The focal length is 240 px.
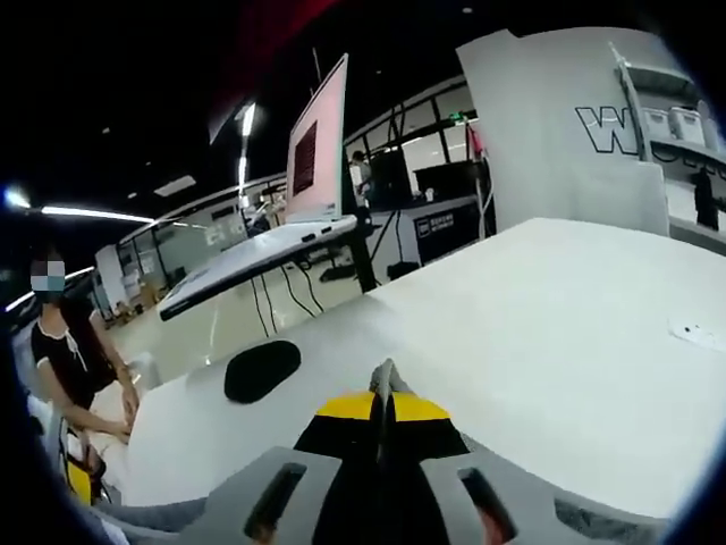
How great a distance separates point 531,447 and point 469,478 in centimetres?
16.4

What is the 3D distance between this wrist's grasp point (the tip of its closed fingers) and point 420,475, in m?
0.076

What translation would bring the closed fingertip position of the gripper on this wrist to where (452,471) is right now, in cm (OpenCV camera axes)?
(1.0, -0.2, -7.7)

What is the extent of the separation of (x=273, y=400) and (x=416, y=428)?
227 millimetres

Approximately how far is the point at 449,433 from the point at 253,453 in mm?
200

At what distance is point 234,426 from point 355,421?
8.32 inches

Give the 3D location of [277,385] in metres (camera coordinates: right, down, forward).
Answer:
(-0.125, 0.129, 0.264)

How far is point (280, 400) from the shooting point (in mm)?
240

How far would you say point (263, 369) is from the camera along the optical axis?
11.32 inches

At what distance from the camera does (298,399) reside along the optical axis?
0.243 m

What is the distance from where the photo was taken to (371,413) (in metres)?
0.089

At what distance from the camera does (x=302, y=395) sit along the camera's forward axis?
0.816ft

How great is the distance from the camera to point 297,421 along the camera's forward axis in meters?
0.209

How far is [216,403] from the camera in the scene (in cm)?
22.4

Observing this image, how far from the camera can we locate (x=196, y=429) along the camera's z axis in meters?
0.177

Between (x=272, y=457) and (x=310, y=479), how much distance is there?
15mm

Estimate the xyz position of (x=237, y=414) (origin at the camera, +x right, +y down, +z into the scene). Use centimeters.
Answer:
(-16.0, 15.1, 21.1)

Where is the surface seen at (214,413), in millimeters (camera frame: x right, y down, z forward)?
(-194, 156, 207)

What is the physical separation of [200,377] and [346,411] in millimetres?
328

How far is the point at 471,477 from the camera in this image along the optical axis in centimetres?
5.0
